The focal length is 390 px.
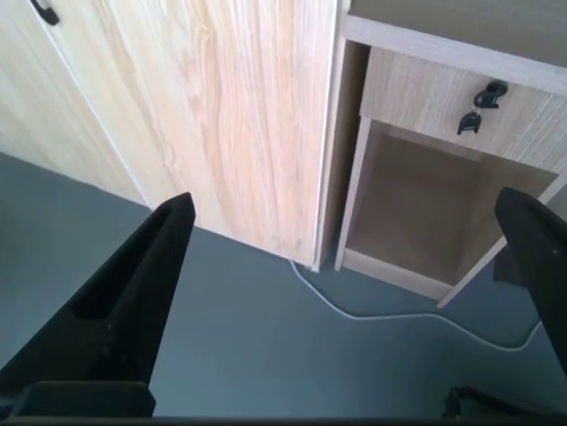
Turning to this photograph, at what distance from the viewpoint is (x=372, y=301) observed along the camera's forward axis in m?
0.945

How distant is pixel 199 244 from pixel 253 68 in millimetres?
638

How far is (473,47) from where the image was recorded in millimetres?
361

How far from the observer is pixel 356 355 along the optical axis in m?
0.881

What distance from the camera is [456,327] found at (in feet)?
2.973

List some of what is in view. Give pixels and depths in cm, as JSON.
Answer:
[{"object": "dim grey floor", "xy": [284, 343], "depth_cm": 89.9}]

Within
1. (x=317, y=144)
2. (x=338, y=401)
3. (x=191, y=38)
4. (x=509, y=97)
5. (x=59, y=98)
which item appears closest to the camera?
(x=509, y=97)

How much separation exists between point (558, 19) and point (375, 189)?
60.0 centimetres

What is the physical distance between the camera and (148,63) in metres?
0.548

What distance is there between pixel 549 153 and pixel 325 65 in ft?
0.919

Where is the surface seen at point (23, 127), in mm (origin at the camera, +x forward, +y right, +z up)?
(905, -586, 193)

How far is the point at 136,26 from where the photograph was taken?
50.0 cm

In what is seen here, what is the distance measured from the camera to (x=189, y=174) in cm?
76.5

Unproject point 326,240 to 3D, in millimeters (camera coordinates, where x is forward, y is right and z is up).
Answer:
(870, 98, -63)

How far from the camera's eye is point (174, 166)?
2.494ft

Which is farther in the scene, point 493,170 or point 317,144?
point 493,170

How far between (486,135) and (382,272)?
0.528 m
